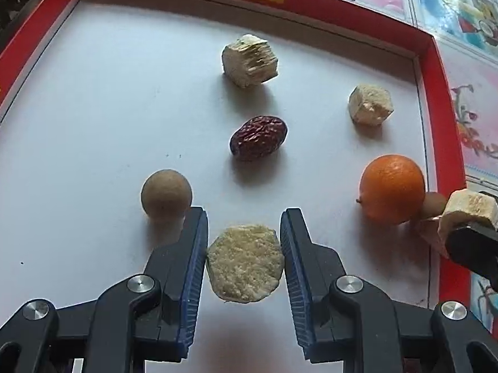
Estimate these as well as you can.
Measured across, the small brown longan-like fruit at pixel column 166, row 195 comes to 0.9 inches.
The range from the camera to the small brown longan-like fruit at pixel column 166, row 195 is 5.5 inches.
